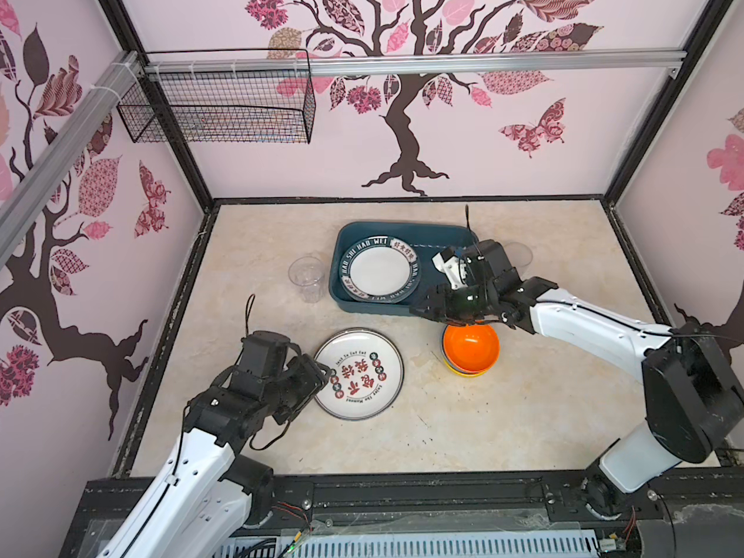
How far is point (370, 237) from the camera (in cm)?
110.4
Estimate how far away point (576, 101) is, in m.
1.06
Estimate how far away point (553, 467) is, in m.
0.80
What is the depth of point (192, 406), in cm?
56.6
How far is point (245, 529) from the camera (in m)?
0.73
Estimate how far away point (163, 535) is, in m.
0.45
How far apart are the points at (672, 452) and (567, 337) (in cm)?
16.9
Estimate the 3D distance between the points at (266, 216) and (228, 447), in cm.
77.6
